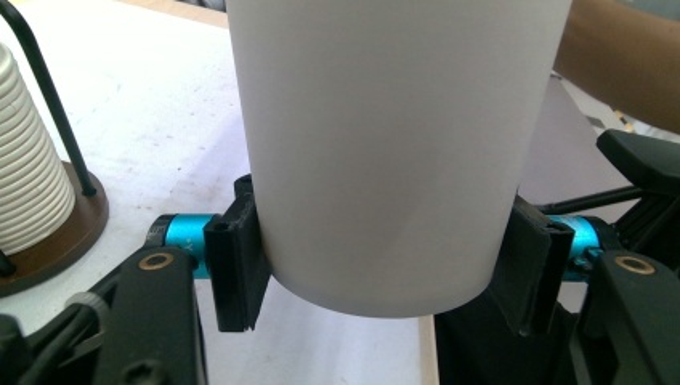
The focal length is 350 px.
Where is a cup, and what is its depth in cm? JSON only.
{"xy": [393, 153], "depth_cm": 5.9}
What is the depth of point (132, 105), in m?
0.33
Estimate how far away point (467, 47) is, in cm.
5.0
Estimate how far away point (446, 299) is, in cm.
7.5
